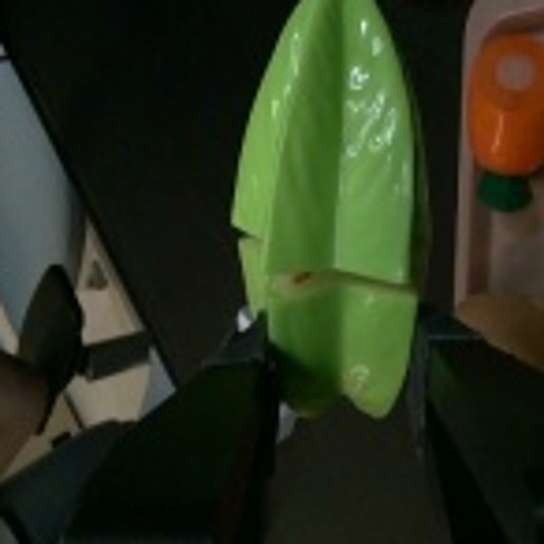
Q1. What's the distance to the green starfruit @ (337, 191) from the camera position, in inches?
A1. 4.6

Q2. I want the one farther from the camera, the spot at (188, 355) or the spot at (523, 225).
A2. spot at (188, 355)

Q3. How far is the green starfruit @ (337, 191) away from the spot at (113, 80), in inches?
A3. 15.2

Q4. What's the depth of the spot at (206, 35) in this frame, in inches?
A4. 14.7

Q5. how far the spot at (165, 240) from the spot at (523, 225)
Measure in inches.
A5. 10.6

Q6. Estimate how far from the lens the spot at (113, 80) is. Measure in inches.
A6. 18.3

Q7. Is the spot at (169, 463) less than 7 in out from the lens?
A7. Yep.

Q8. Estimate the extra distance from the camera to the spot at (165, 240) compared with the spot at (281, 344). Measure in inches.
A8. 12.5

